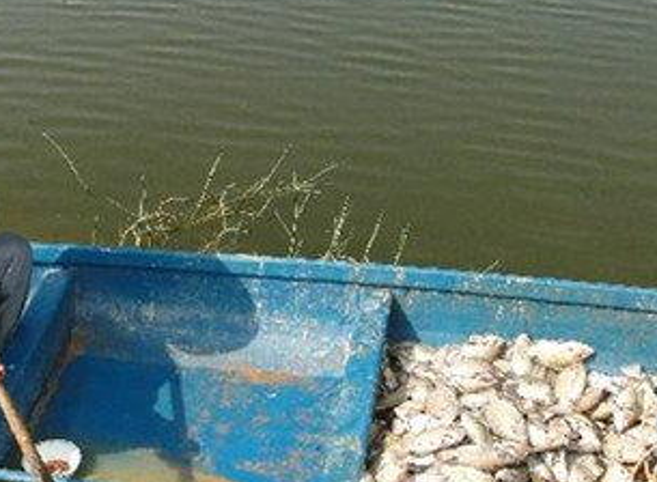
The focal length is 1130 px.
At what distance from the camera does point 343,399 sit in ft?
16.6

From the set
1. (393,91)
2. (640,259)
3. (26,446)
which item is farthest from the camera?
(393,91)

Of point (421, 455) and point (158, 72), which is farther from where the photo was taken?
point (158, 72)

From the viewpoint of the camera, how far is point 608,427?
17.0ft

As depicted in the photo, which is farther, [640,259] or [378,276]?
[640,259]

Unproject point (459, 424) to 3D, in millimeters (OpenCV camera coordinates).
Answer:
(574, 809, 4972)

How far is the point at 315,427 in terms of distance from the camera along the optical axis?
5.41m

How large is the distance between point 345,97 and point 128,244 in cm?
236

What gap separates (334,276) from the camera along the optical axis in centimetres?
562

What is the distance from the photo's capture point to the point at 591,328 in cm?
546

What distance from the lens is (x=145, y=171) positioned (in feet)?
25.5

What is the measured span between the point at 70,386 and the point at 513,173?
139 inches

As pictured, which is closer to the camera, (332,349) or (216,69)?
(332,349)

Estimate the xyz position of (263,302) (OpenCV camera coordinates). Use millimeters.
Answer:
(-332, 315, 5769)

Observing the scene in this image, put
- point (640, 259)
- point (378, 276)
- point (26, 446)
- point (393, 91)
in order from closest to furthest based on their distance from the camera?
point (26, 446) → point (378, 276) → point (640, 259) → point (393, 91)

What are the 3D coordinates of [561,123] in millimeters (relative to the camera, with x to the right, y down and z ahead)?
(1672, -844, 8337)

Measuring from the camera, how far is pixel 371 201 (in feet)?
24.5

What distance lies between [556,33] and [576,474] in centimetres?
551

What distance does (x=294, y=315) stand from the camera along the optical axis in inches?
227

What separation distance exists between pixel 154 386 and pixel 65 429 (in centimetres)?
51

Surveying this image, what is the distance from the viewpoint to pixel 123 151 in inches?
315

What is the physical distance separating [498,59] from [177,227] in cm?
341

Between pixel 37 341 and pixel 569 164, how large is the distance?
412cm
